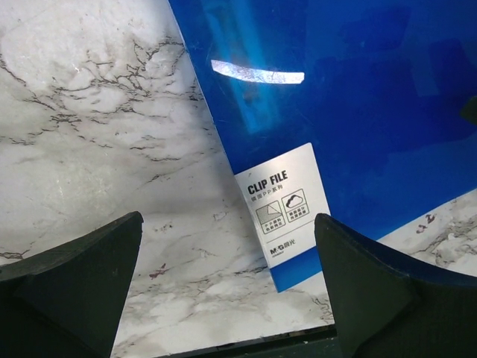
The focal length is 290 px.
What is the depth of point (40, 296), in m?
0.074
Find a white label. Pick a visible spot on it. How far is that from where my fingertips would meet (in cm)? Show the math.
Where the fingertips would meet: at (227, 219), depth ≈ 14.9 cm
White label: at (282, 189), depth ≈ 18.3 cm
Ahead = object depth - fingertip depth = 18.3 - 14.9 = 3.4 cm
Right of the fingertips ≈ 3.2 cm
Down from the fingertips ≈ -1.4 cm
Total distance = sqrt(ahead^2 + right^2 + down^2) = sqrt(3.4^2 + 3.2^2 + (-1.4)^2) = 4.9 cm
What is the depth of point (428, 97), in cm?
20.6
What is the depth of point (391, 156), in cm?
21.4
